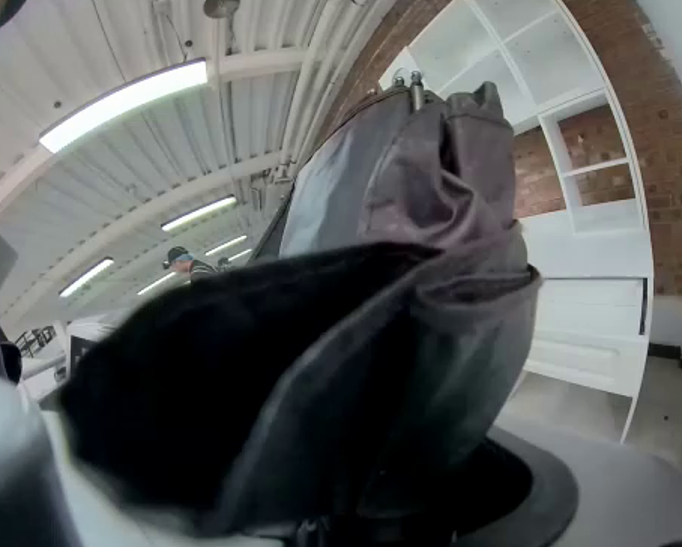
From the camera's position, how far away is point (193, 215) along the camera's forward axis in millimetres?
3424

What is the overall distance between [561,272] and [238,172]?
13.031 ft

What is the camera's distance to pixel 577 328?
341 mm

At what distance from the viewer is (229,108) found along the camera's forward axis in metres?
2.198

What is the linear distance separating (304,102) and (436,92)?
164.1 centimetres

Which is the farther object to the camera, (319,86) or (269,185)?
(269,185)

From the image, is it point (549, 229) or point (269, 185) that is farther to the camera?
point (269, 185)

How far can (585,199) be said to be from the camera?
68.9 centimetres

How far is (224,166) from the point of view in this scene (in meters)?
3.275

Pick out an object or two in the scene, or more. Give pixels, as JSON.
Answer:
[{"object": "cloth", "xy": [400, 332]}]

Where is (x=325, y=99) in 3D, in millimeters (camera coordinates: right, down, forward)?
(-228, -1779, 2088)

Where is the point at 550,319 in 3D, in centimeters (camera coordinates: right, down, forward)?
(52.5, 11.0, 41.5)

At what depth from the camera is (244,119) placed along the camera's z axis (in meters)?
2.497

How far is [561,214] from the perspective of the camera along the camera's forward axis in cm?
78.4

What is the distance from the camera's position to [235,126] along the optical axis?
2.555 metres

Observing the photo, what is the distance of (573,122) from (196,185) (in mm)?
4103

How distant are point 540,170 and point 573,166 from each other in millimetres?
180
